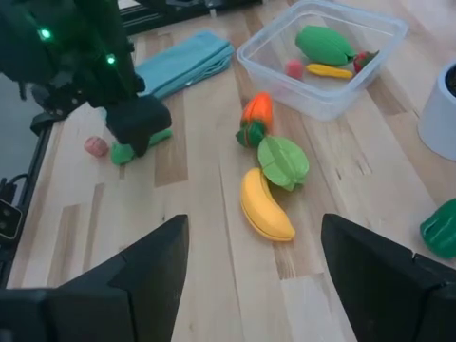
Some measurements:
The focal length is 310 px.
The banana located at 265,214 is approximately 34 millimeters in width.
The longest visible dimension of the green fruit located at 322,43 is 90 millimeters.
The real-world width of the green fruit located at 322,43 is close to 52 millimeters.
Between the green fruit located at 322,43 and the banana located at 265,214, the greater distance from the camera belongs to the green fruit.
The estimate for the length of the banana located at 265,214 is 82 millimeters.
